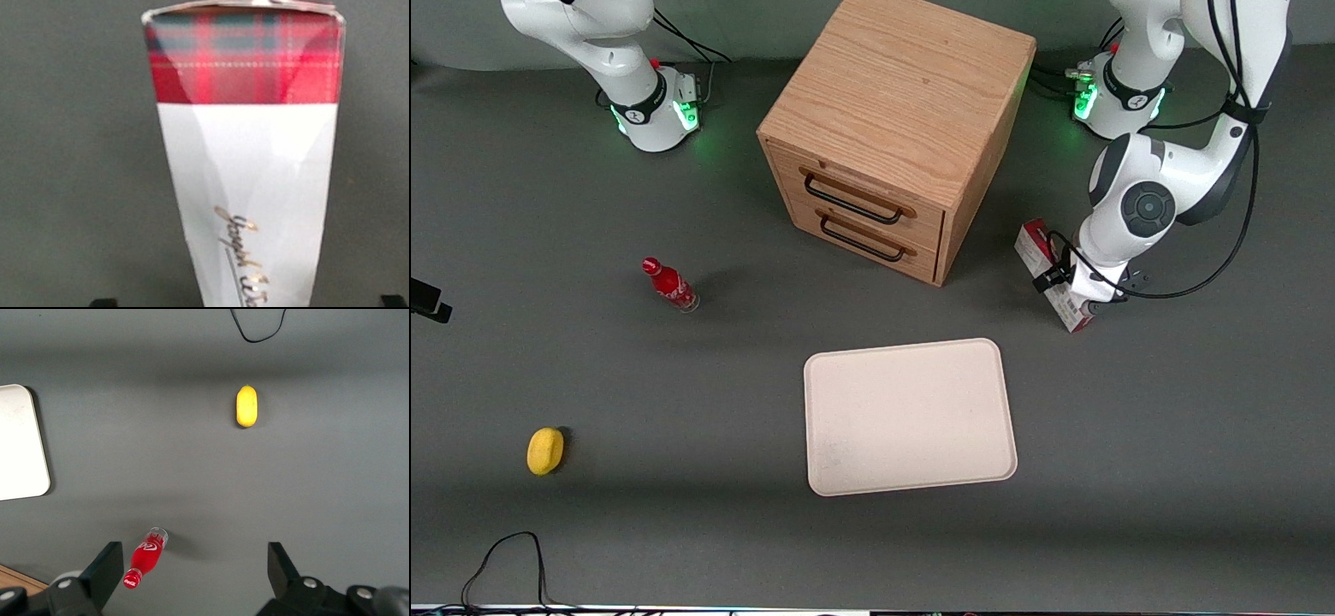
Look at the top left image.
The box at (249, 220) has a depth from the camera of 9.6 centimeters.
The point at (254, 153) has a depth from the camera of 9.3 centimeters.
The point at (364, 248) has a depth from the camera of 20.8 centimeters.
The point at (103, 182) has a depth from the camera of 22.2 centimeters.
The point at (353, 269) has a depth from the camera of 21.2 centimeters.
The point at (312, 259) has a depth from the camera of 10.4 centimeters.
